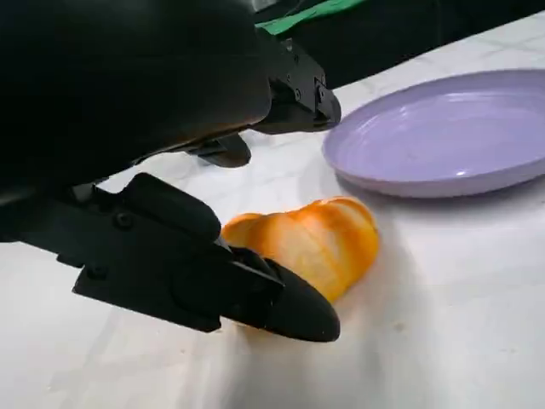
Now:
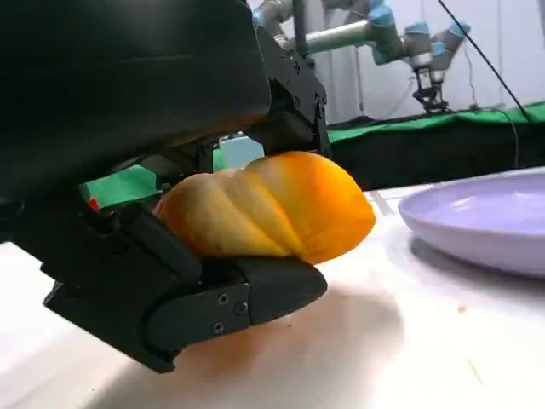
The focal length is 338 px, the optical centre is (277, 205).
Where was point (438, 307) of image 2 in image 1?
hidden
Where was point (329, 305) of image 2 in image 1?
hidden
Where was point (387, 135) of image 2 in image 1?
[316, 21]
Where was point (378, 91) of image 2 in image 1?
out of view
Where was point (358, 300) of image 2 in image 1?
hidden
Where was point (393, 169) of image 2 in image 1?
[327, 57]
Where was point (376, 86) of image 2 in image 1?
out of view
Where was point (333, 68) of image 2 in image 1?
out of view
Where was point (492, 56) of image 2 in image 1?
out of view
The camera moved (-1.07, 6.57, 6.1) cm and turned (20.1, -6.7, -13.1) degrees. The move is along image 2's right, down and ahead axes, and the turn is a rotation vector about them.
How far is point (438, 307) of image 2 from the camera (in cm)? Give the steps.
In image 1: hidden, so can't triangulate
Estimated depth ≈ 14.0 cm
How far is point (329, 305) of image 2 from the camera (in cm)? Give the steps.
In image 1: hidden, so can't triangulate
Estimated depth ≈ 15.8 cm
